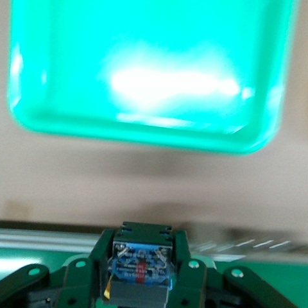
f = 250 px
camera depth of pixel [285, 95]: 242 mm.
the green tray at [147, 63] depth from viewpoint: 250 mm.
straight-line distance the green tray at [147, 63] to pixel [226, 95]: 85 mm.
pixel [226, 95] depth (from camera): 247 mm.
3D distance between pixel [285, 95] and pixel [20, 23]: 264 mm.
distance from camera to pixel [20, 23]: 235 mm.
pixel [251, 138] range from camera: 233 mm.
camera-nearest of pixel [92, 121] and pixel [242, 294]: Pixel [242, 294].
